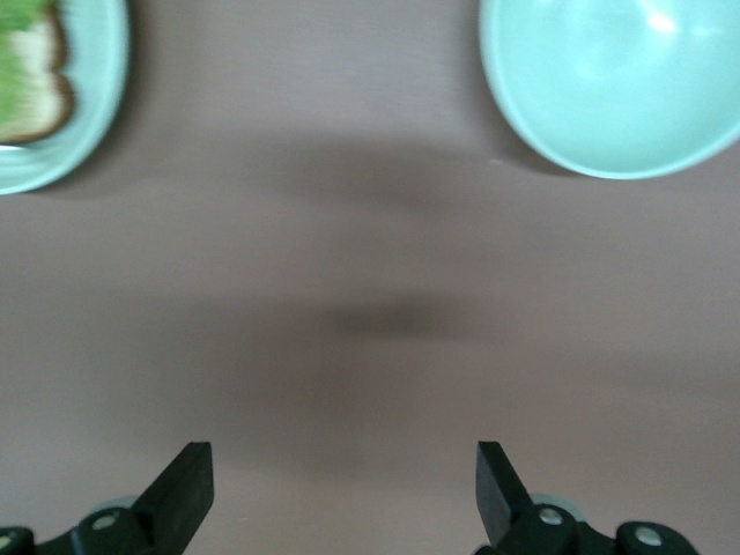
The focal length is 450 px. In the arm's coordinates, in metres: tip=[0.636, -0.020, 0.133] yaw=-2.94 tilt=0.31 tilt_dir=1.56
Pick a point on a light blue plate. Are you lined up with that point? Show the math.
Light blue plate: at (96, 23)
Where the gripper would land: (371, 296)
Offset right in the image ≈ -0.146 m
Offset up in the image ≈ 0.161 m
Image right, in the arm's axes = (cos(yaw), sin(yaw)) = (cos(-2.94), sin(-2.94)) = (-0.980, -0.200)
Image up, in the arm's axes = (-sin(yaw), cos(yaw)) = (0.200, -0.980)
Move = offset right * image right + offset up * image up = -0.146 * (-0.980, -0.200) + 0.161 * (0.200, -0.980) = (0.175, -0.129) m
Target = tip + move = (0.636, -0.020) + (0.175, -0.129) = (0.811, -0.149) m
Length of the move = sqrt(0.175^2 + (-0.129)^2) = 0.217 m
Lined up (within 0.02 m)? 0.217 >= 0.02, so no
